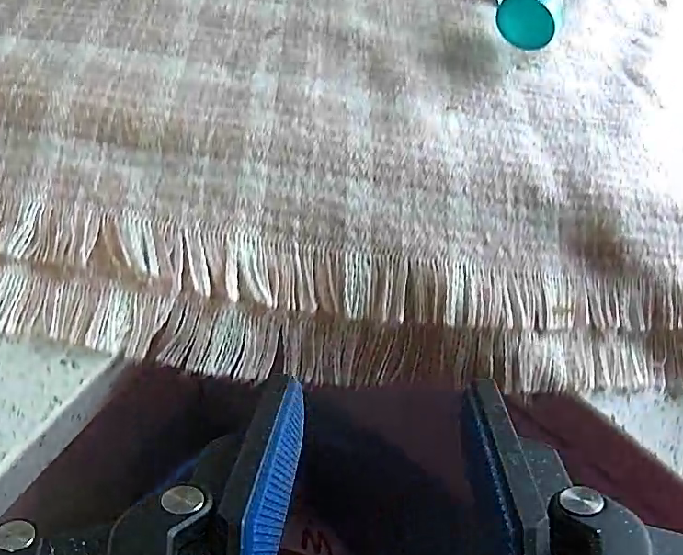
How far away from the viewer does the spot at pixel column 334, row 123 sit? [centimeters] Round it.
It's 21 cm away.

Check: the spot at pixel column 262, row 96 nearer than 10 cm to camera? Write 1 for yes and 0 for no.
0

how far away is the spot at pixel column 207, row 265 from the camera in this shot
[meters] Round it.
Approximately 0.18 m.

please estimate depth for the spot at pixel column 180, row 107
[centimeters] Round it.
20 cm or so.

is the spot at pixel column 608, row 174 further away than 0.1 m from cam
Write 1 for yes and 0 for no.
1

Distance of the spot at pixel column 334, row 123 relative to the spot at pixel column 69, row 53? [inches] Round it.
approx 4 in

